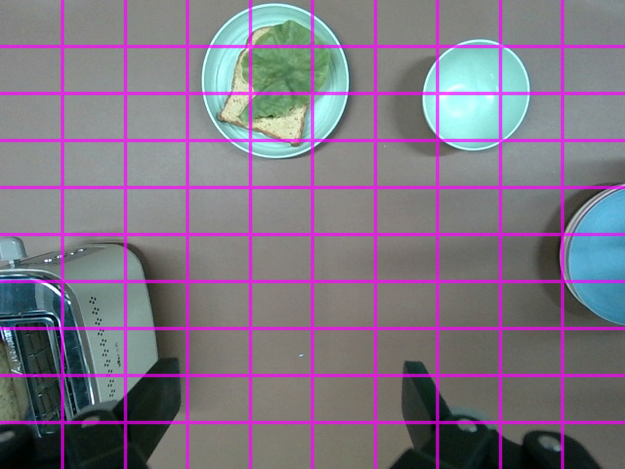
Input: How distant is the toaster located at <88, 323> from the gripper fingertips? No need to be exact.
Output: 0.36 metres away.
